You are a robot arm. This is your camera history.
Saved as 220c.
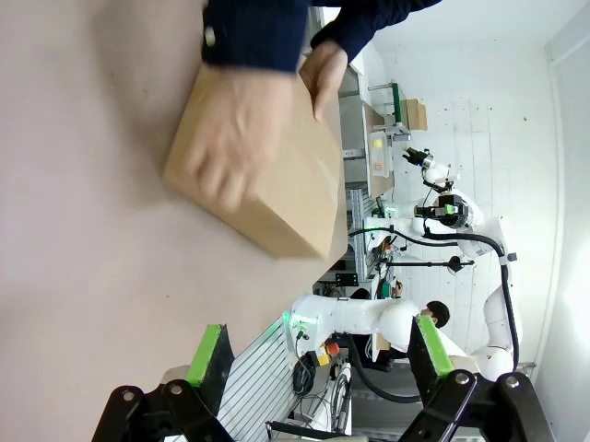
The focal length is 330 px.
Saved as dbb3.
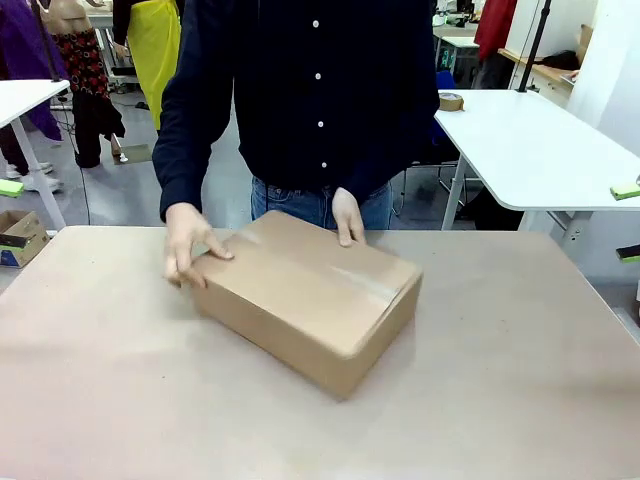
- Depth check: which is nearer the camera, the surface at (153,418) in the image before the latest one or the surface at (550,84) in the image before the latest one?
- Between the surface at (153,418) in the image before the latest one and the surface at (550,84) in the image before the latest one, the lens is nearest to the surface at (153,418) in the image before the latest one.
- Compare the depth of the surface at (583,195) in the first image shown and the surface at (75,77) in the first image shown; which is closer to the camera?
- Depth-wise, of the surface at (583,195) in the first image shown and the surface at (75,77) in the first image shown, the nearer is the surface at (75,77) in the first image shown.
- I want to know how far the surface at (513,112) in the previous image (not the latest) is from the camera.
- The distance between the lens and the surface at (513,112) in the previous image (not the latest) is 2.7 m.
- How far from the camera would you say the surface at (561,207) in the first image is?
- The distance between the lens and the surface at (561,207) in the first image is 2.6 m.
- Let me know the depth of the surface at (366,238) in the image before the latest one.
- The photo places the surface at (366,238) in the image before the latest one at a depth of 2.0 m.
